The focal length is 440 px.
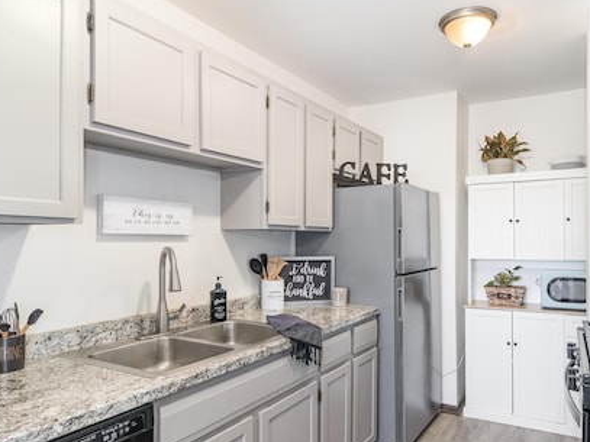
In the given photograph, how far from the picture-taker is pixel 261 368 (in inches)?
68.7

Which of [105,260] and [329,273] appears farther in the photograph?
[329,273]

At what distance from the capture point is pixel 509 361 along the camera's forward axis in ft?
9.96

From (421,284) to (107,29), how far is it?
228 centimetres

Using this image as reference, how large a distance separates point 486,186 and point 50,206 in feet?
9.58

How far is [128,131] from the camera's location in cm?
170

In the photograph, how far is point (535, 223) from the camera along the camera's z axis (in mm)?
3114

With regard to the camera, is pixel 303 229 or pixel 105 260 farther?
pixel 303 229

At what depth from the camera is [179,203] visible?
7.46ft

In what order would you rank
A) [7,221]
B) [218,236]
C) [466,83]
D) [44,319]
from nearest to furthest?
[7,221], [44,319], [218,236], [466,83]

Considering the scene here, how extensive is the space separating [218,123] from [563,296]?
8.64 feet

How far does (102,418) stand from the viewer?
116 cm

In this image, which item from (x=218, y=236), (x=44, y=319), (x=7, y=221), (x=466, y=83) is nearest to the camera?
(x=7, y=221)

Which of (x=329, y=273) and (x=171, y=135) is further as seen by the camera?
(x=329, y=273)

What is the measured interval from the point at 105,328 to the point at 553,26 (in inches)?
107

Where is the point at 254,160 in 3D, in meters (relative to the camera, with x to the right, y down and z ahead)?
(-0.20, -0.30, 2.27)

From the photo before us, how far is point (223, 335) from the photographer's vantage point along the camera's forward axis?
225 cm

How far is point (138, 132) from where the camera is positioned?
5.66 ft

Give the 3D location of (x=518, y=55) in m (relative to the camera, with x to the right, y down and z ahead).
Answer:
(1.42, -1.04, 2.78)

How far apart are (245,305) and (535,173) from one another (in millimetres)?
2228

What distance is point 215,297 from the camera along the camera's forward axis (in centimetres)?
232

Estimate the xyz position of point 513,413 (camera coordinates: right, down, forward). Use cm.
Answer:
(158, 140, 301)

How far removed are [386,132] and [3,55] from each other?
113 inches
